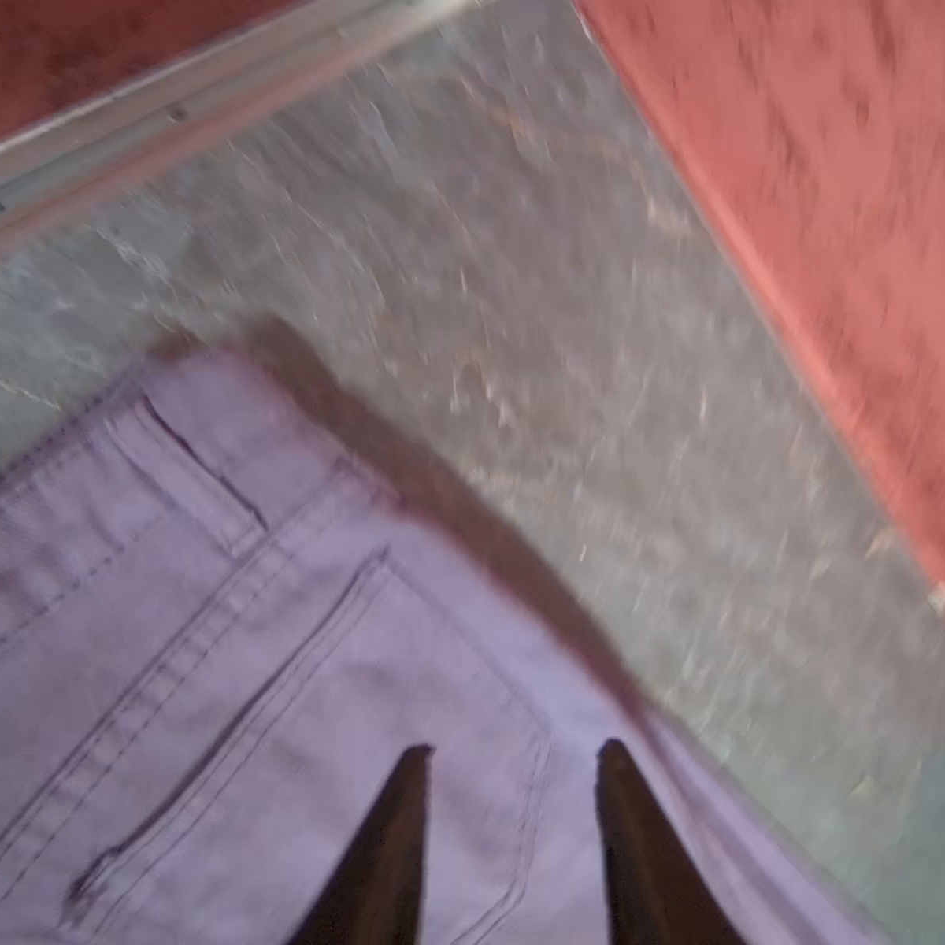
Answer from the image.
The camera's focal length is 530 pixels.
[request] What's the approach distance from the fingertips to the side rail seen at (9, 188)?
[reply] 18.4 centimeters
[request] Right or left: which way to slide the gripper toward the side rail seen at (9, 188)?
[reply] left
